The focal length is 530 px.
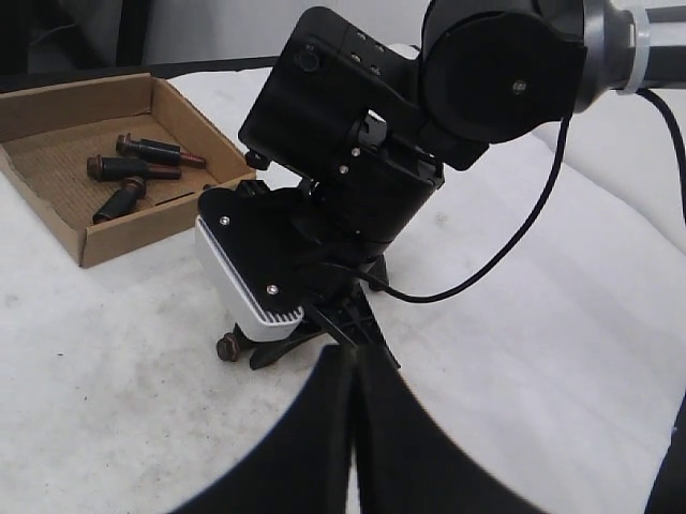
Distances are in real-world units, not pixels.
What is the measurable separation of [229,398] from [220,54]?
3.758 ft

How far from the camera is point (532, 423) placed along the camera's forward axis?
42.4 cm

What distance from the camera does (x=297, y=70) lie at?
0.764 ft

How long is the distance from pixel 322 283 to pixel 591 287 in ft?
1.368

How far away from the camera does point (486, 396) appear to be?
0.427m

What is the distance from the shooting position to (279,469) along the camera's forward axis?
7.0 cm

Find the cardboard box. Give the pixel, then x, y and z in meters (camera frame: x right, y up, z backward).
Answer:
(119, 241), at (-0.160, -0.005, -0.381)

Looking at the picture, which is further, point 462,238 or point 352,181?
point 462,238

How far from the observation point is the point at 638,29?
237mm

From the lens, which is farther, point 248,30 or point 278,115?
point 248,30

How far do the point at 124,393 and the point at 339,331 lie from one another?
0.140 m

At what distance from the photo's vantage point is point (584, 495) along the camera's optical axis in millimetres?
394

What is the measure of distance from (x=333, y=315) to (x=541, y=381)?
25.2 cm

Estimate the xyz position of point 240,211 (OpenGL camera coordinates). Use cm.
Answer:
(-5.1, 1.1, -26.3)

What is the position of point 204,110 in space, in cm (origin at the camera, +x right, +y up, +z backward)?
(-14.7, 13.0, -56.0)

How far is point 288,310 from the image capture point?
0.256 meters

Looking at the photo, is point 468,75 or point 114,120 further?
point 114,120

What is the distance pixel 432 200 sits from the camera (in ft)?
1.974
